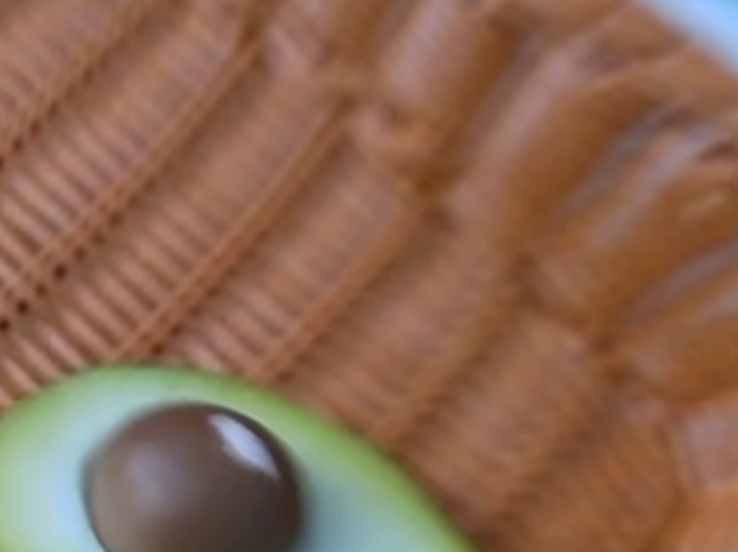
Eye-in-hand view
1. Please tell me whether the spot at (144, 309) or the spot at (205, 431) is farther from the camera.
Probably the spot at (144, 309).
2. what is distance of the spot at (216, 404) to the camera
Looks like 28.0 cm.
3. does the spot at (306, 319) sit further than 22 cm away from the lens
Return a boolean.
true
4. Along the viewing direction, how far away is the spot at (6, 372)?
I'd estimate 31.8 cm.
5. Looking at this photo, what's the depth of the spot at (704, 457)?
It's about 32.4 cm away.
